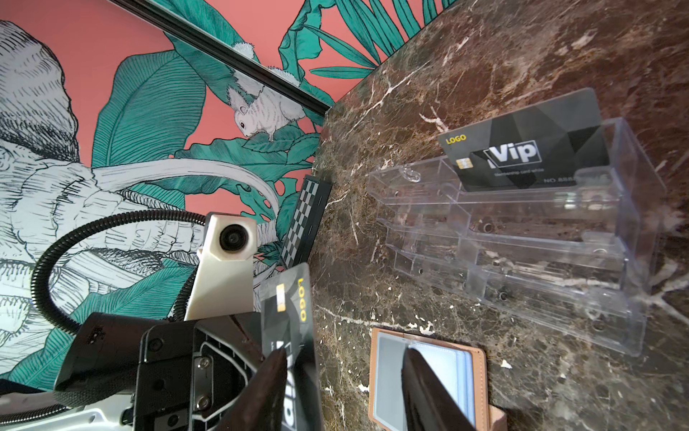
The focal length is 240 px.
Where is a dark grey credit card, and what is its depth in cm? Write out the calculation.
Position in the image: (527, 148)
Endpoints: (514, 111), (538, 187)
Span in pixels = sqrt((538 - 514)^2 + (187 - 111)^2) = 80 px
Real span: about 5.1 cm
Depth = focal length * real span / span in pixels = 240 * 5.1 / 80 = 15.3 cm
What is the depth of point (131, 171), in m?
0.606
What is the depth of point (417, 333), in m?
0.291
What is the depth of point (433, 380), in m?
0.075
